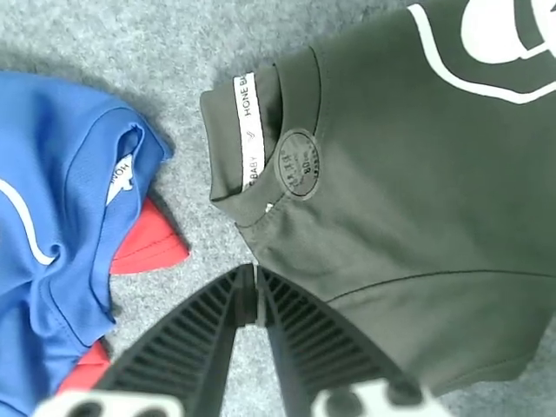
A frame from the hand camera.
<question>Compute the depth of the blue shirt at (62, 217) in camera coordinates. I need it in centimetres. Reply in plain English.</question>
<answer>It's about 18.5 cm away.</answer>
<question>Compute the depth of the red shirt at (147, 247) in camera coordinates. I need it in centimetres. Reply in plain English.</question>
<answer>It's about 21.3 cm away.</answer>
<question>Compute the depth of point (525, 197) in camera coordinates. I need it in centimetres. Reply in plain English.</question>
<answer>It's about 20.3 cm away.</answer>
